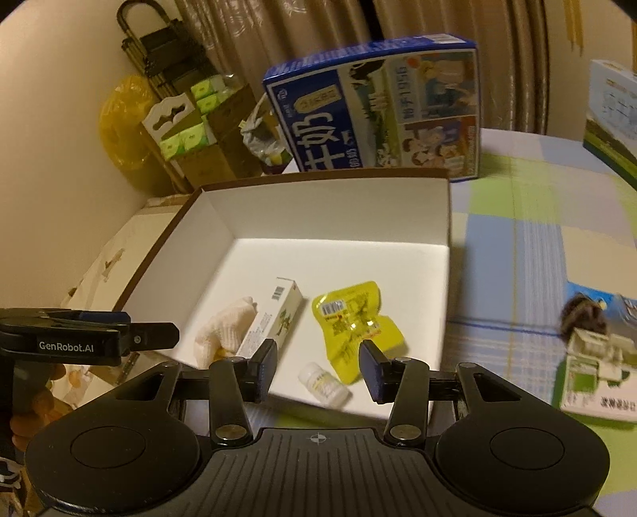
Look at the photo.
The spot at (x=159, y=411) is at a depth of 5.9 centimeters.
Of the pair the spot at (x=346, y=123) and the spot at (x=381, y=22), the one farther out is the spot at (x=381, y=22).
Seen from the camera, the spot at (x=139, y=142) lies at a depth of 114.9 centimeters.
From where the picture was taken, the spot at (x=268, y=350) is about 11.9 centimeters away.
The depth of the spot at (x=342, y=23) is 103.0 centimeters.
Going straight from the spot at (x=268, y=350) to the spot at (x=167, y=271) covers 30.6 centimeters.
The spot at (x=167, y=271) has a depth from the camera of 36.2 centimeters.
